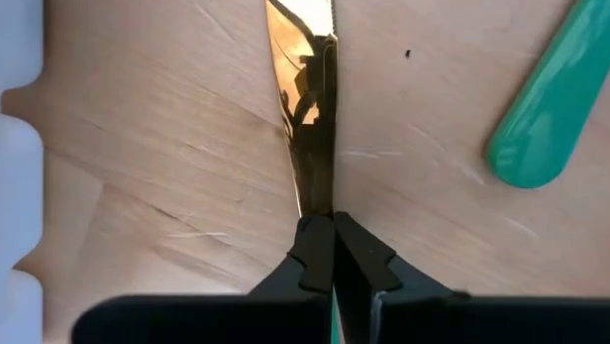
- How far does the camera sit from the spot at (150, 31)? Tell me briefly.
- About 99 mm from the camera.
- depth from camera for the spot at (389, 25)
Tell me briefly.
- Roughly 92 mm.
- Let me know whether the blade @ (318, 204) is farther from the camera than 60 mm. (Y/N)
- Y.
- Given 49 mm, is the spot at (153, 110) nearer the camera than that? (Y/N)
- N.
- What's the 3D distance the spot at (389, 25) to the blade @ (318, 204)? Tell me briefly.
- ~58 mm
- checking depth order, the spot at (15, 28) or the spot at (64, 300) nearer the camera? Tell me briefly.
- Looks like the spot at (15, 28).
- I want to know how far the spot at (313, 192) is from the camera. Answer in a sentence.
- I'd say 106 mm.
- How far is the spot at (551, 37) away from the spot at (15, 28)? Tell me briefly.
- Around 146 mm, point to point.
